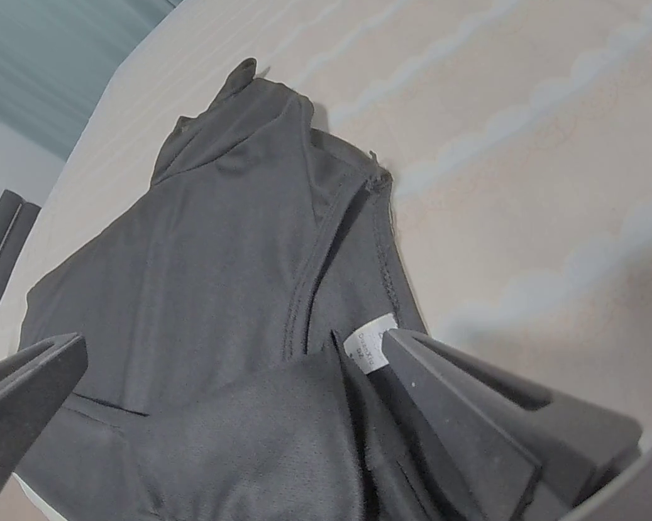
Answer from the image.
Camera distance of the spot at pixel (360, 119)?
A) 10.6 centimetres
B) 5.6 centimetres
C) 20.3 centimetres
C

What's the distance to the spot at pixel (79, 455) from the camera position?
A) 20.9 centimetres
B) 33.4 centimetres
A

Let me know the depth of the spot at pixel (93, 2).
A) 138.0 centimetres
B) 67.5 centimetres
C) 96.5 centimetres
C

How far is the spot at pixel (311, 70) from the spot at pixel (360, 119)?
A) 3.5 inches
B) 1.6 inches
A

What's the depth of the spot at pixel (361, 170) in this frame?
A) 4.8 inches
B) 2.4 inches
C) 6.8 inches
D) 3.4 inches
C

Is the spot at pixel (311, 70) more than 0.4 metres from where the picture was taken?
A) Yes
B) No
B

